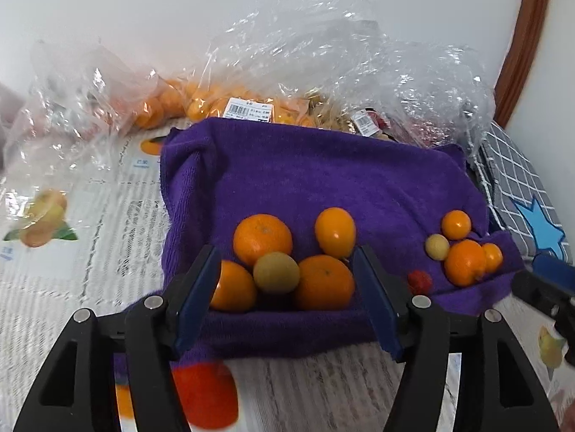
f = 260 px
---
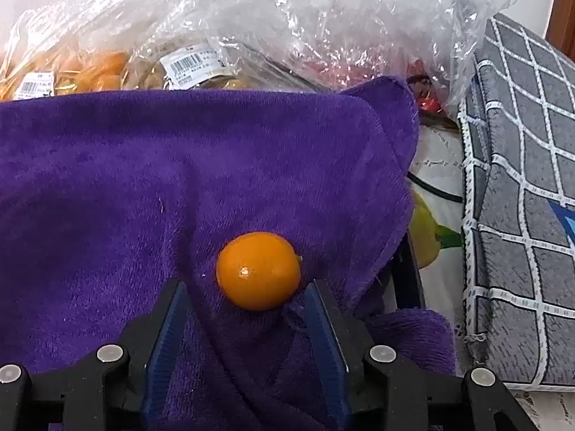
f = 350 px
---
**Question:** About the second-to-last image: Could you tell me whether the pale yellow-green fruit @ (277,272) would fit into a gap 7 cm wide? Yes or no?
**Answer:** yes

